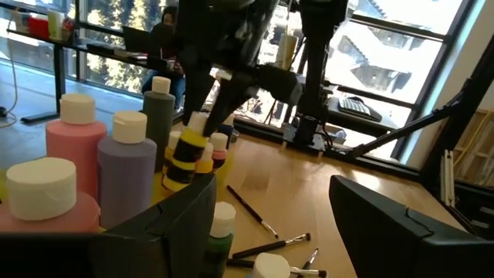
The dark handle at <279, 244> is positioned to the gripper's right.
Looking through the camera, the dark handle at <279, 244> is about 342 mm away.
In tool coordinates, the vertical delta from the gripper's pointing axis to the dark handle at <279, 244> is 194 mm down.
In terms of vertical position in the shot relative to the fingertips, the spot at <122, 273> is further down.
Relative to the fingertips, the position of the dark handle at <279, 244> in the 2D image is lower.
